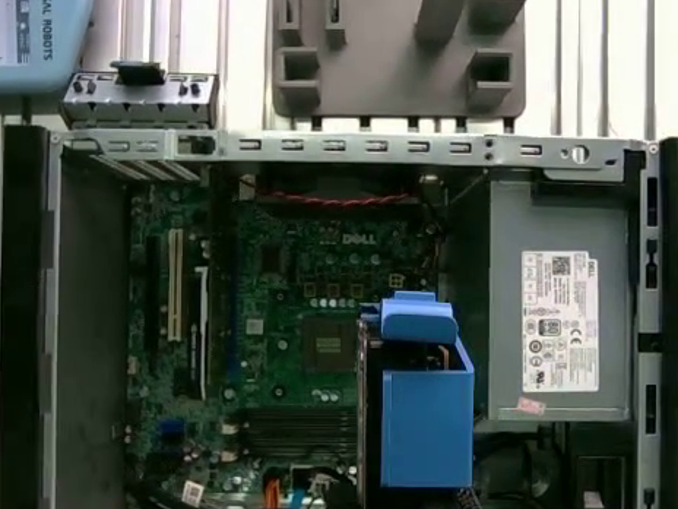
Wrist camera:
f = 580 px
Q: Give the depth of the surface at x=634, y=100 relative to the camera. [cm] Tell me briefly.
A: The surface at x=634, y=100 is at a depth of 47.4 cm.
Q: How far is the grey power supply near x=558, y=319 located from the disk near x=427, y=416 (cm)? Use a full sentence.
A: In the real scene, the grey power supply near x=558, y=319 and the disk near x=427, y=416 are separated by 21.3 cm, point to point.
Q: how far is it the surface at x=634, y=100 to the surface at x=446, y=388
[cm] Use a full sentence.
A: The surface at x=634, y=100 and the surface at x=446, y=388 sit about 44.5 cm from each other.
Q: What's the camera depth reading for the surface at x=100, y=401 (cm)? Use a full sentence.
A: The camera sees the surface at x=100, y=401 at a depth of 41.8 cm.
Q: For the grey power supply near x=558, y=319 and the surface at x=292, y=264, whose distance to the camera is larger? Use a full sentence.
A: Between the grey power supply near x=558, y=319 and the surface at x=292, y=264, the one lying at greater depth is the surface at x=292, y=264.
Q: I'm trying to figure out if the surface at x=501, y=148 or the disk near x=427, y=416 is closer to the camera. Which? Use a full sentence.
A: For the surface at x=501, y=148 versus the disk near x=427, y=416, closer to the camera is the disk near x=427, y=416.
